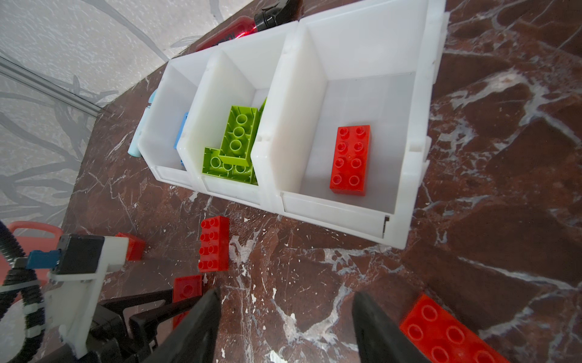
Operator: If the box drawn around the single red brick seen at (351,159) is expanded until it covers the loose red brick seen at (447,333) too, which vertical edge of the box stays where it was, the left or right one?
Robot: left
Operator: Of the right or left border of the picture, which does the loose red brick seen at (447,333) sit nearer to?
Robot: right
